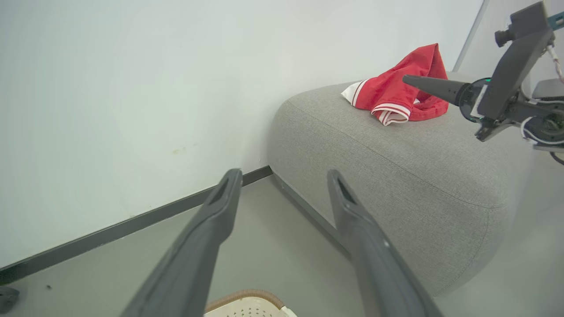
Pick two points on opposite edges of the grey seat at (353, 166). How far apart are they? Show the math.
Physical span ≈ 53.7 cm
Edges: (269, 135), (509, 225)
Span in the image = √((509 - 269)² + (225 - 135)²) = 256 px
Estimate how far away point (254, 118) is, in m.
0.651
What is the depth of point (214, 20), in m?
0.447
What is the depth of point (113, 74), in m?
0.393
